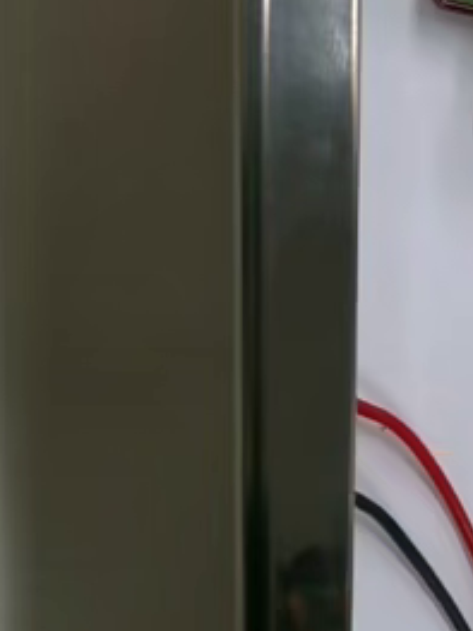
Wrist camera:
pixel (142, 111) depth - 13.2 centimeters
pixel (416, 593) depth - 17.4 centimeters
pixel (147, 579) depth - 14.2 centimeters
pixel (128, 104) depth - 13.1 centimeters
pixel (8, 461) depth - 13.0 centimeters
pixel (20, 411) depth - 13.0 centimeters
